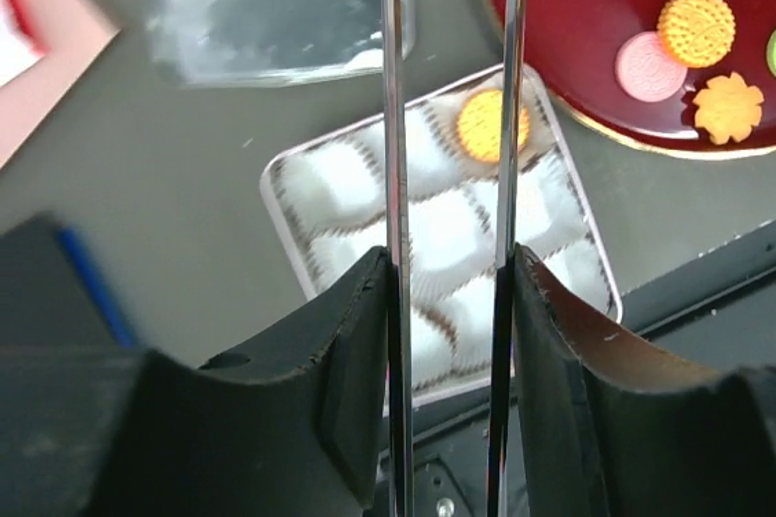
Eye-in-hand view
The pink cookie at 650,74 is approximately 45 mm in width.
Going straight from the pink cookie at 650,74 to the orange flower cookie at 729,105 covers 54 mm.
The real-world width of the orange round cookie at 695,24 is close to 49 mm.
Side to side, the width of the orange flower cookie at 729,105 is about 41 mm.
